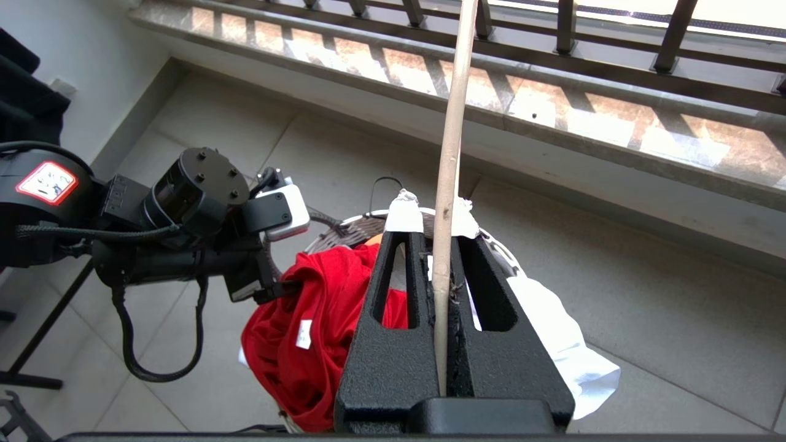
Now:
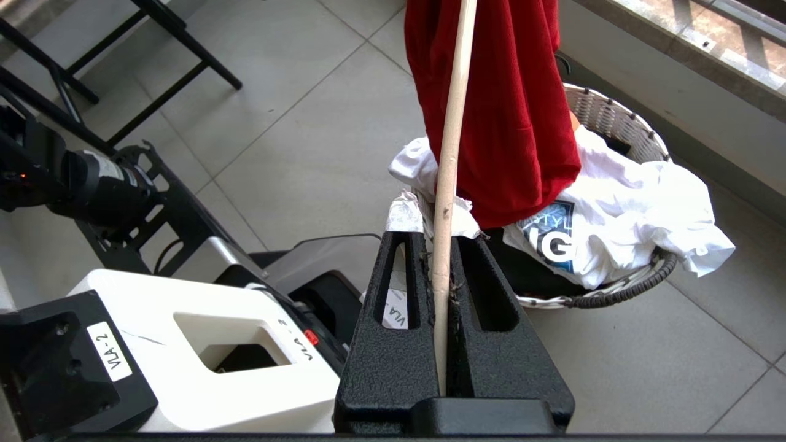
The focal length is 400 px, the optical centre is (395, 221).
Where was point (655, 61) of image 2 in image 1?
[505, 136]
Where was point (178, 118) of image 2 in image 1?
[95, 308]
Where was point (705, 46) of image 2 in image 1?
[534, 118]
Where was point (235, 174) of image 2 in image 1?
[155, 355]
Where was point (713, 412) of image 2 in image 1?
out of view
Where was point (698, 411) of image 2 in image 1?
out of view
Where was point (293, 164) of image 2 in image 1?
[208, 327]
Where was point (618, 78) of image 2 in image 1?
[487, 153]
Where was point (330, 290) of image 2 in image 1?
out of view
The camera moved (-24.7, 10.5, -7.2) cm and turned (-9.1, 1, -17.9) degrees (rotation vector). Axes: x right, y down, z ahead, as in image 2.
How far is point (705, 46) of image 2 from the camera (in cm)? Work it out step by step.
Same point in image 1: (534, 118)
Lens distortion: small
With the camera's turn undone = (534, 118) rotated by (9.1, -1, 17.9) degrees = (568, 99)
Parallax in x = 568 − 705 = -137 px
Pixels from centre = 568 − 395 = 173 px
Depth = (focal length × move right − pixels from centre × move ahead) ÷ parallax = (400 × (-24.7) − 173 × (-7.2)) ÷ (-137) = (-9880 − (-1245.6)) ÷ (-137) = -8634.4 ÷ (-137) = 63.0 cm
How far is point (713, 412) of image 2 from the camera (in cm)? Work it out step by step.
Same point in image 1: out of view, so can't triangulate
Depth by eye ≈ 68.6 cm
